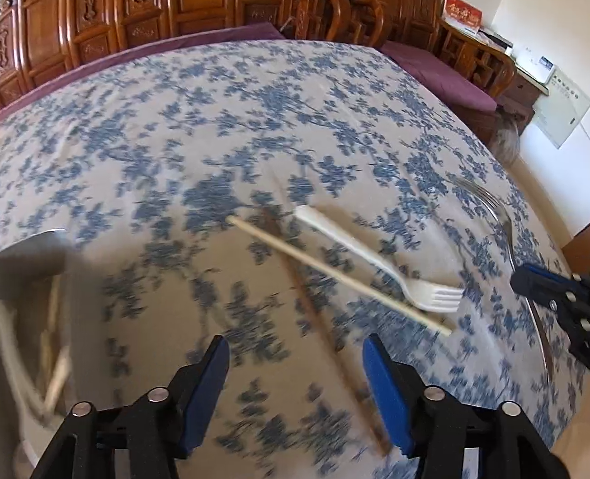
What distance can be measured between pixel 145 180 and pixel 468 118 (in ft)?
3.669

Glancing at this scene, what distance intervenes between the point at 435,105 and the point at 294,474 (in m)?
0.553

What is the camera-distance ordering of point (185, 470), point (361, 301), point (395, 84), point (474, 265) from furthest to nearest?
point (395, 84), point (474, 265), point (361, 301), point (185, 470)

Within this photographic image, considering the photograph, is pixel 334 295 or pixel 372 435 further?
pixel 334 295

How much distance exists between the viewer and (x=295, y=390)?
0.157 meters

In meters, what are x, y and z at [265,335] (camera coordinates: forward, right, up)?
(0.174, -0.019, -0.062)

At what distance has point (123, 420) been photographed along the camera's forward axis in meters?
0.057

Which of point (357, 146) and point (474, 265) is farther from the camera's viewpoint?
point (357, 146)

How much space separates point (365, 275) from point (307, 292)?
49mm

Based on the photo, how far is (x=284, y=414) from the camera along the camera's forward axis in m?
0.147

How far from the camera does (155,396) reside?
0.069 meters

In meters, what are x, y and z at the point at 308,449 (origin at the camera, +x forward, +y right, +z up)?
(0.136, 0.008, -0.128)

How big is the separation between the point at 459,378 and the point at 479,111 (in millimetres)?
1093

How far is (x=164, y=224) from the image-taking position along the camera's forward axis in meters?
0.211

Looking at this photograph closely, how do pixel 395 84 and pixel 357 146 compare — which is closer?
pixel 357 146

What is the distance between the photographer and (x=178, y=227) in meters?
0.212

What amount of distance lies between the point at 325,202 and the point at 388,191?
6.9 cm

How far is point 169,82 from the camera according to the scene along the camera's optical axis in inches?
13.97

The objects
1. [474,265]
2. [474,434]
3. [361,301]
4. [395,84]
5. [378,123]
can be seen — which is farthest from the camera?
[395,84]

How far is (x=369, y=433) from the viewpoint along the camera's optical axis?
5.66 inches

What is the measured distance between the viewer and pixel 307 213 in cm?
22.4

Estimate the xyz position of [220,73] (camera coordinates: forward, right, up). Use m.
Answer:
(0.376, -0.116, 0.267)

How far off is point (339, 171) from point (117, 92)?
1.256 feet
